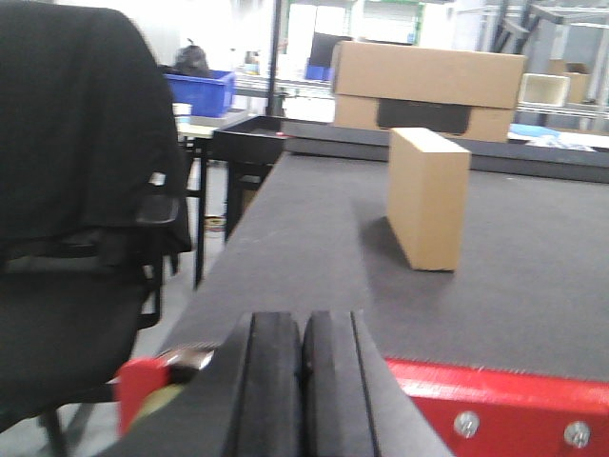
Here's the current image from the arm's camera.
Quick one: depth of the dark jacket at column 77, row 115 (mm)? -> 1154mm
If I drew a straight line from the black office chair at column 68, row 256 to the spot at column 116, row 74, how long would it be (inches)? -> 19.5in
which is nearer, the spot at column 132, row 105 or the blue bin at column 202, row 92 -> the spot at column 132, row 105
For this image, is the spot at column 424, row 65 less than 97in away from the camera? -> yes
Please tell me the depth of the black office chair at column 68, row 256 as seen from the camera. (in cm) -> 126.0cm
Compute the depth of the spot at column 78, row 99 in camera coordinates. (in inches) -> 45.3in
